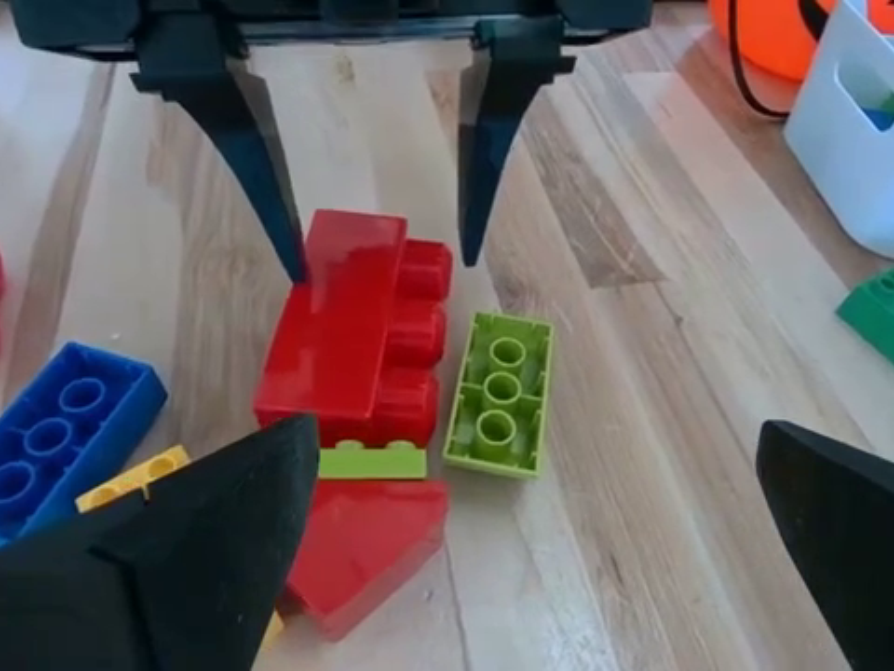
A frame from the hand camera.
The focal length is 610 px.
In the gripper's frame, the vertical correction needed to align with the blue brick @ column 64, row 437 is 4.2 centimetres down.
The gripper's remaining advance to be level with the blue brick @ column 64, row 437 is 7.4 centimetres.
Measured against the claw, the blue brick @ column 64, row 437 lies left.
